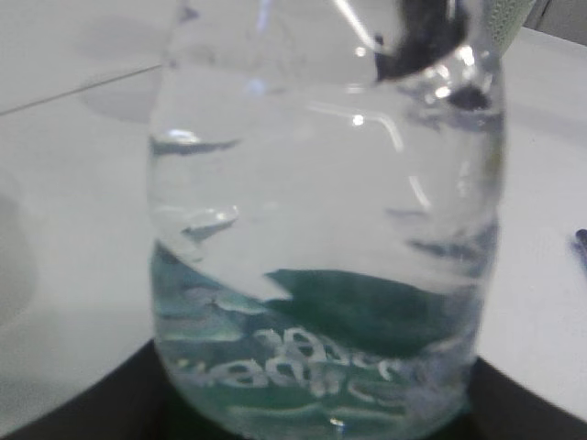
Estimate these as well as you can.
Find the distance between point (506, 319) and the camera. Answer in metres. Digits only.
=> 0.193
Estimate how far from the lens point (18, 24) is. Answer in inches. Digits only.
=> 14.0
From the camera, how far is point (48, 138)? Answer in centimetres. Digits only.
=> 24.4
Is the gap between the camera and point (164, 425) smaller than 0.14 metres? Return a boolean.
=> True
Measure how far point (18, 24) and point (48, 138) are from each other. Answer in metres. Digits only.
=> 0.174
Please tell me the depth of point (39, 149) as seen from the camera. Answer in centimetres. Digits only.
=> 23.5
